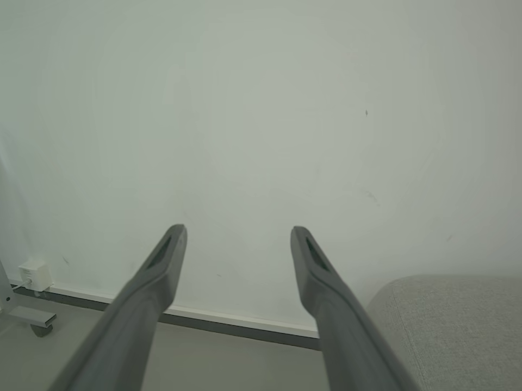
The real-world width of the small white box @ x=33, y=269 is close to 99 mm.
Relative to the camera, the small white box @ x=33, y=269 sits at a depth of 884 mm.
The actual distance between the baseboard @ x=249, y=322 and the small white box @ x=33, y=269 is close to 748 mm.
